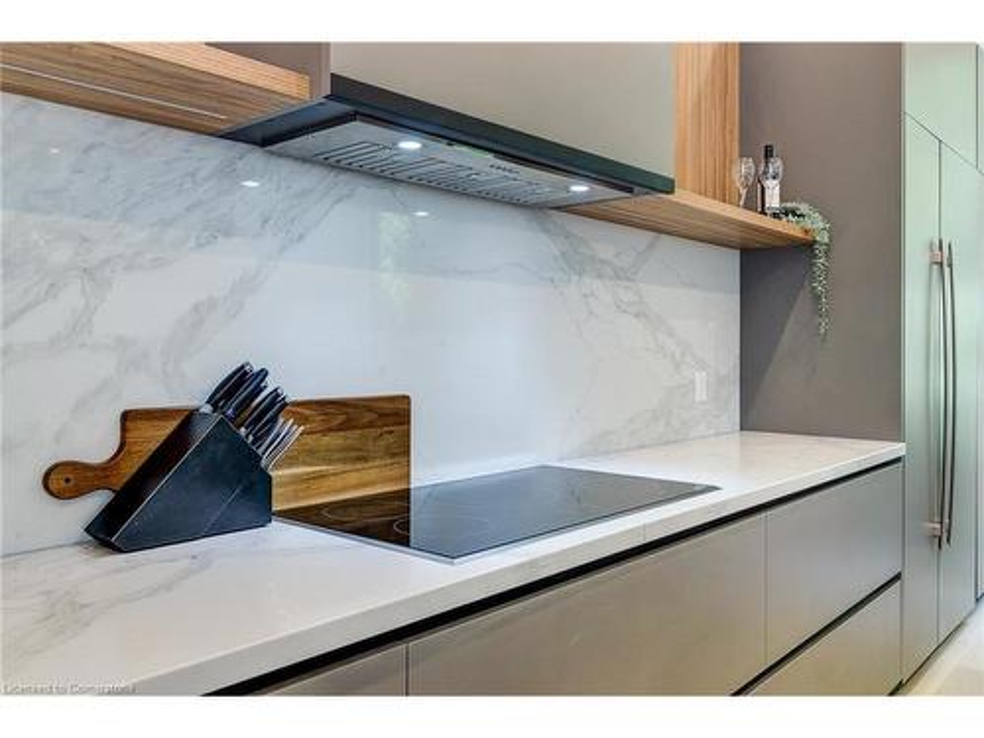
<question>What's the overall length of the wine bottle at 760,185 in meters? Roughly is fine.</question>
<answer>0.3 meters</answer>
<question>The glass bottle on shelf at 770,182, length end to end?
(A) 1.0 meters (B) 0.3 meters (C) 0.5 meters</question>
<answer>B</answer>
